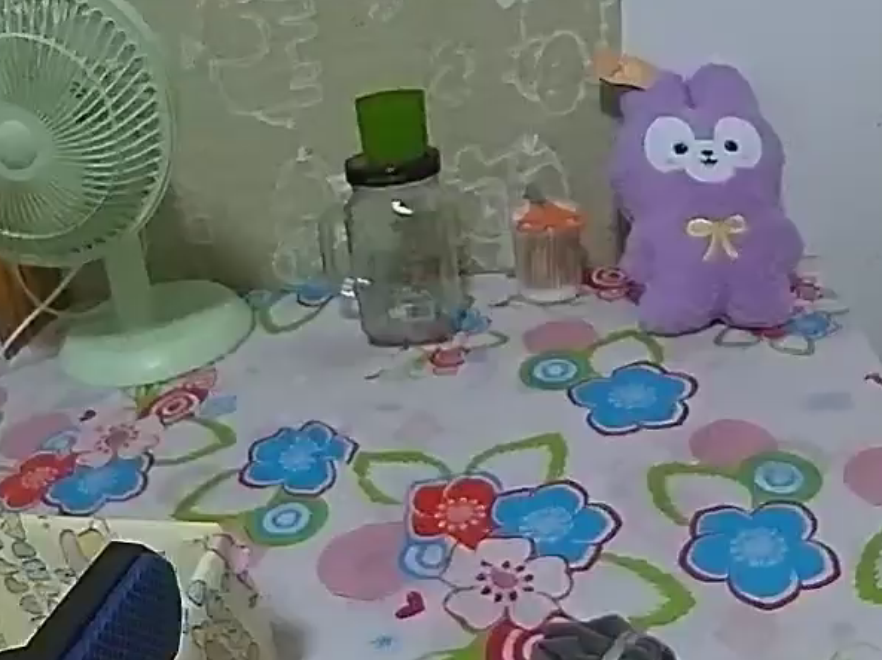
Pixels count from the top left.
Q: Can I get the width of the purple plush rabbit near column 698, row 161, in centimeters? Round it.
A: 12 centimeters
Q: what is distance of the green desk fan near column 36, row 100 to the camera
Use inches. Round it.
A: 21 inches
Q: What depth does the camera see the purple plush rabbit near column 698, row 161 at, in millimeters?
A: 688 millimeters
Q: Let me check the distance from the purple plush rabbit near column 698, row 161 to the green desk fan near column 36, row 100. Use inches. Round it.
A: 19 inches
